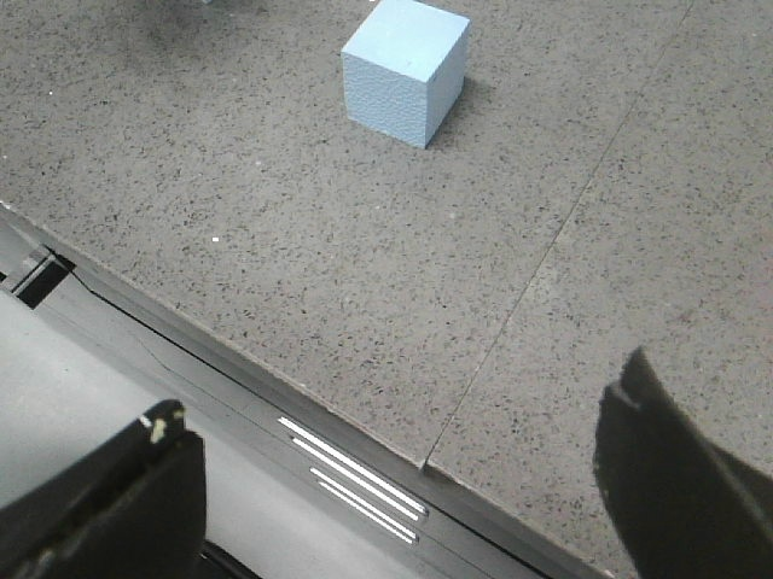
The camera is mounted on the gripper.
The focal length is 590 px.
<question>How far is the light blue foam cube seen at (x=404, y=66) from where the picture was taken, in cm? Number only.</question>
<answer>35.0</answer>
